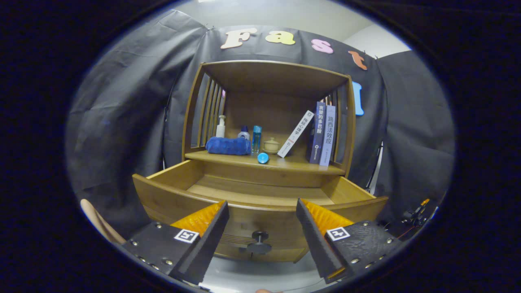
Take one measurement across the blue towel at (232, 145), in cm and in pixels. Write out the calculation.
True size ≈ 16.8 cm
Edges: (205, 145), (250, 146)
Size in the image = √((250 − 205)² + (146 − 145)²) = 45 px
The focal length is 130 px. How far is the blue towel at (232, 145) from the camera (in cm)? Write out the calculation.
Depth = focal length × true size ÷ size in the image = 130 × 16.8 ÷ 45 = 48.5 cm
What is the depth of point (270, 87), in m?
0.590
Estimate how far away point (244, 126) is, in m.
0.660
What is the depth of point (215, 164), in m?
0.485
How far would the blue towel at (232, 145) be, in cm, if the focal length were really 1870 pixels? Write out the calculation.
Depth = focal length × true size ÷ size in the image = 1870 × 16.8 ÷ 45 = 698.1 cm
